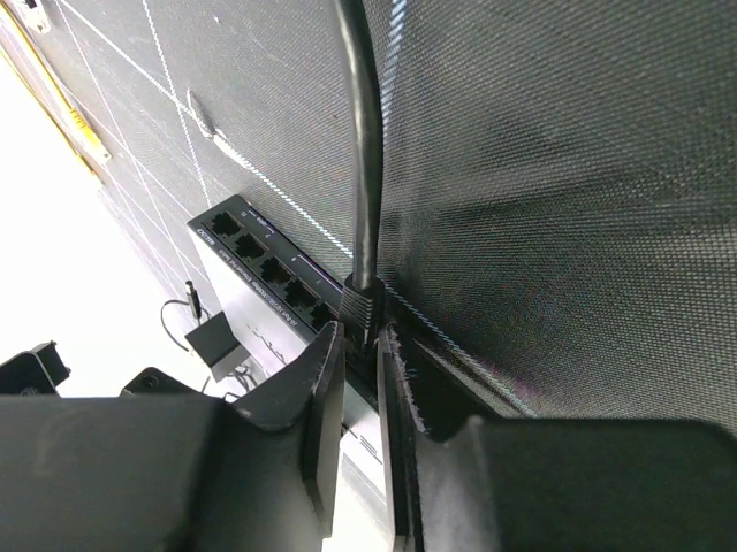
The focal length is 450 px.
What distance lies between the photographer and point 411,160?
0.10 m

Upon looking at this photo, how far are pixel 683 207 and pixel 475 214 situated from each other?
1.51 inches

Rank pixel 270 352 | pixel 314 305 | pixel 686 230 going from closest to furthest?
pixel 686 230 < pixel 314 305 < pixel 270 352

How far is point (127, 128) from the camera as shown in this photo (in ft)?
0.88

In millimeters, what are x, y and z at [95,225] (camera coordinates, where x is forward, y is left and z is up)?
(700, 431, 78)

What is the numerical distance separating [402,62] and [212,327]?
29.4 cm

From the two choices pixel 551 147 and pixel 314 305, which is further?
pixel 314 305

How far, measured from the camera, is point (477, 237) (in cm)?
9.8

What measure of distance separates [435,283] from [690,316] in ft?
0.20

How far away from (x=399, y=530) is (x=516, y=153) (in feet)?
0.23

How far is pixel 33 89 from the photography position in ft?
1.52

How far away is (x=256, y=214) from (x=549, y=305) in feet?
0.41

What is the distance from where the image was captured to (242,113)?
5.73 inches

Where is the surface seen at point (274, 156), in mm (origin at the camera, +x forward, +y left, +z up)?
(147, 31, 39)

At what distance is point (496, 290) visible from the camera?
104 mm

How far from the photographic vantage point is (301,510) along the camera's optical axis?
6.6 centimetres

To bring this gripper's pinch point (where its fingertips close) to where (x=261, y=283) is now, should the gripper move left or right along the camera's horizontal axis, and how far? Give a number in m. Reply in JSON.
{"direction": "left", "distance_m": 0.037}

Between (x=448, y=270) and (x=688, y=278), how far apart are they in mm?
54

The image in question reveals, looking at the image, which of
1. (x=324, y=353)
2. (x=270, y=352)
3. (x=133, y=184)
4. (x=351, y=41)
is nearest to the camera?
(x=351, y=41)

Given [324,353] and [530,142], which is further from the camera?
[324,353]

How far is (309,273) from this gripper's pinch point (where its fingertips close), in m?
0.03

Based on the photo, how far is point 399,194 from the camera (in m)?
0.11

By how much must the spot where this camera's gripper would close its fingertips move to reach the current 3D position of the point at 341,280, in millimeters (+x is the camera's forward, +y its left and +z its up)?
(15, 8, 16)

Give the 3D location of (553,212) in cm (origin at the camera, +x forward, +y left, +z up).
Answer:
(8.0, -3.2, 1.1)

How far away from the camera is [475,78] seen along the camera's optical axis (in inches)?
2.97

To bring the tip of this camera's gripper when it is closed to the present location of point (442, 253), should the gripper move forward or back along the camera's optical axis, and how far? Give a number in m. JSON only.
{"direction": "back", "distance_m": 0.038}

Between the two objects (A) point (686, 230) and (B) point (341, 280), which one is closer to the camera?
(A) point (686, 230)
